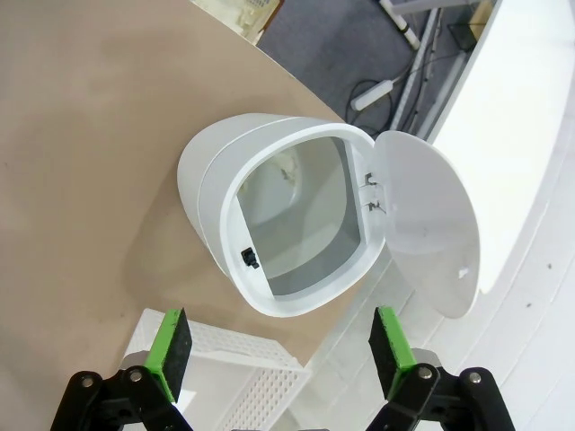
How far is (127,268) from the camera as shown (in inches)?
11.55

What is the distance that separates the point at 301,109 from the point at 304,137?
0.511 feet

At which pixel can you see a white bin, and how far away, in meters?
(286, 225), 0.338 meters

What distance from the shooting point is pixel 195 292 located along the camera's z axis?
0.341 meters

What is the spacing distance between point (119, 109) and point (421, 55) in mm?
1744

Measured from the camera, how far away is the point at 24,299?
24.4 cm

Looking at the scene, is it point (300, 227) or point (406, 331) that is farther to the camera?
point (406, 331)

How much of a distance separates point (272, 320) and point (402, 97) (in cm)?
149.9

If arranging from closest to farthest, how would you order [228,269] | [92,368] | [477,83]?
[228,269] → [92,368] → [477,83]

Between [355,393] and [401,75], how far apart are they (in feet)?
5.306

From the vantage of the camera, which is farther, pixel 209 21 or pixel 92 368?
pixel 92 368

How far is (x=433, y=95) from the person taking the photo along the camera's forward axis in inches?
65.55

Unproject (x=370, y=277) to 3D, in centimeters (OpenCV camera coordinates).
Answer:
(41.9, 26.2, 159.1)

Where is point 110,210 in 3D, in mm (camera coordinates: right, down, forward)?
(-161, -13, 267)

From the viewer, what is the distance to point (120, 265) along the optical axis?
28.9 cm

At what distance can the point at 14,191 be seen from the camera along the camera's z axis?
0.699 ft

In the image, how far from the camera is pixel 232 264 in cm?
19.3

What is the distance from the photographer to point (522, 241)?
111.3cm
